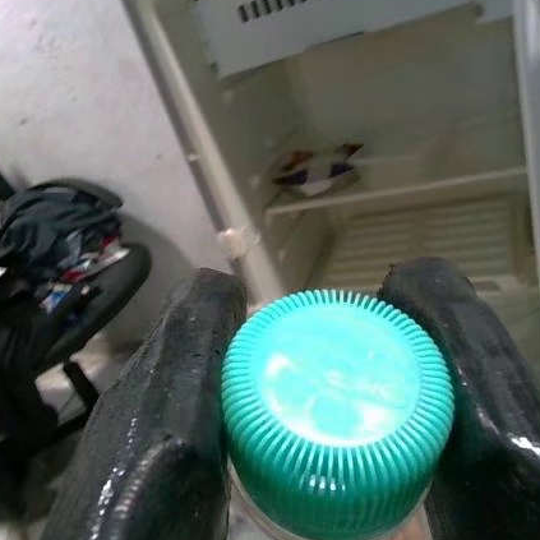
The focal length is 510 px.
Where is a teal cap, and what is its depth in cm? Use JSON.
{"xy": [336, 416], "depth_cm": 6.4}
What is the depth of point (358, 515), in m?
0.06
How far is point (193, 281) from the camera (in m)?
0.09
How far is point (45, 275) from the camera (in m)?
1.10
